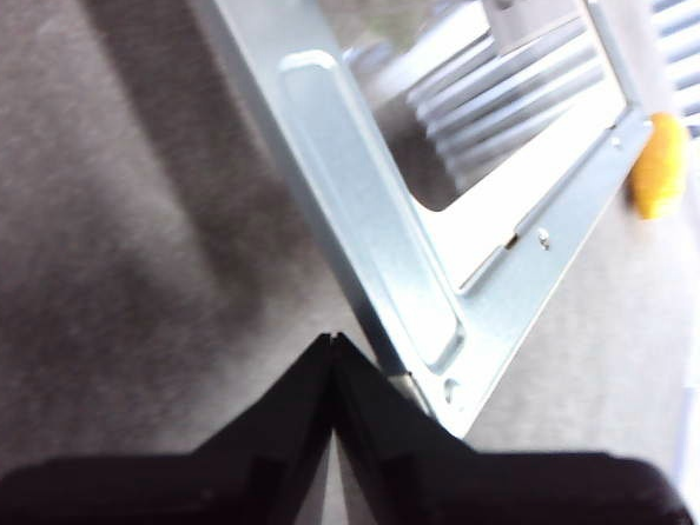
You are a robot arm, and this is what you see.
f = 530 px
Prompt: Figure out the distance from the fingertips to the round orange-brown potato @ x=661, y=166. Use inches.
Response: 17.1 in.

